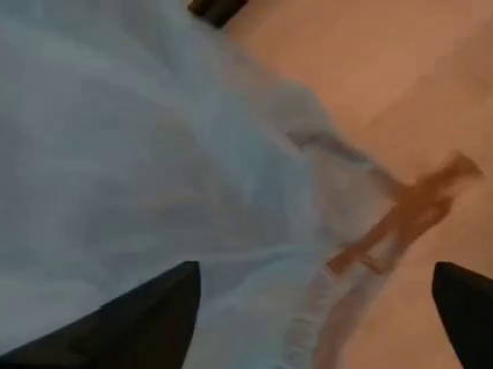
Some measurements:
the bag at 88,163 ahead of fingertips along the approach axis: 18.2 cm
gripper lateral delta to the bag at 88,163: left 16.2 cm
